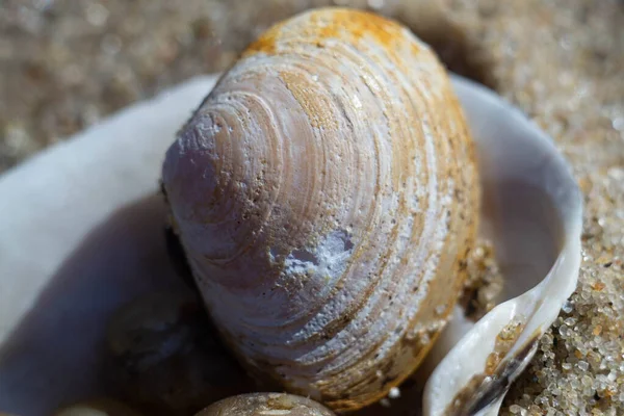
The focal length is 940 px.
In the real scene, point (310, 236) and the seashell located at (328, 205) are separated by 2 mm, point to point.
The distance separating point (66, 353) and point (67, 240) is roughly 7 mm.
From the lens, the seashell located at (328, 205) is about 48 mm away.
Point (520, 267) appears at a camera distance of 57 mm.
